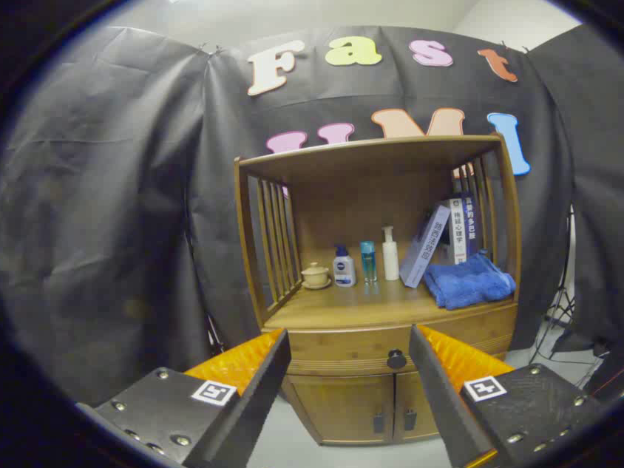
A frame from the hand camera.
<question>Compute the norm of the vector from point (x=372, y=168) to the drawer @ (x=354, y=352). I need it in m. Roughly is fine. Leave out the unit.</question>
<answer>0.51</answer>
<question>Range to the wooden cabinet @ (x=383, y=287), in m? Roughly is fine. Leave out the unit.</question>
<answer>0.63</answer>
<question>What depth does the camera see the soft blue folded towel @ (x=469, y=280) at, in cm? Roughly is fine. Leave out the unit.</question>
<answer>40</answer>
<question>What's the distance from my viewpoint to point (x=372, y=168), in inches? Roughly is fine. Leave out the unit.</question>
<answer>24</answer>
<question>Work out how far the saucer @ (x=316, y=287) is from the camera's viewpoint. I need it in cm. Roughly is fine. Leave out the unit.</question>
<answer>70</answer>
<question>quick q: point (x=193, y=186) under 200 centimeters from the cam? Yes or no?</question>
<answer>Yes.</answer>
